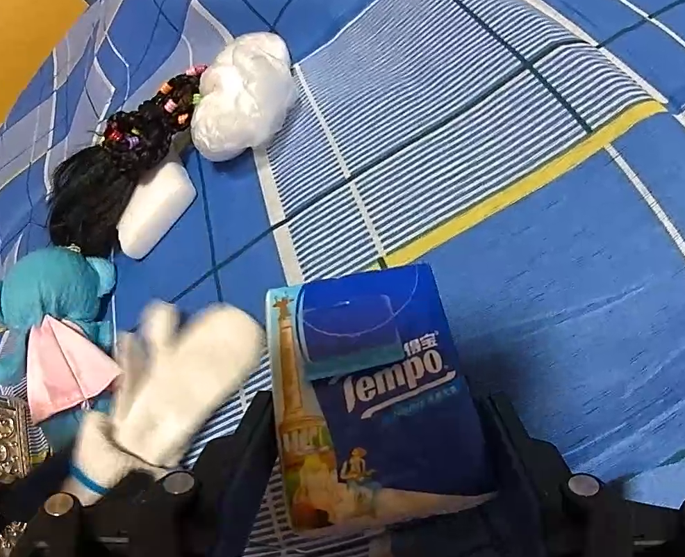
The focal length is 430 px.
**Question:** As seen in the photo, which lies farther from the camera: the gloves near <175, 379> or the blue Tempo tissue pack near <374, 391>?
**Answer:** the gloves

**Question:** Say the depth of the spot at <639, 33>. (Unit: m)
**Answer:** roughly 0.138 m

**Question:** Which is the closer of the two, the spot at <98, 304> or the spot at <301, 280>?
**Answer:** the spot at <301, 280>

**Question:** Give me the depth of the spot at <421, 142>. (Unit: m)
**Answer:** roughly 0.174 m

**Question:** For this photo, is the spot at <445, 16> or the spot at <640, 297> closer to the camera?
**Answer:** the spot at <640, 297>

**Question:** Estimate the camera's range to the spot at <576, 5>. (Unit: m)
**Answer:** roughly 0.158 m

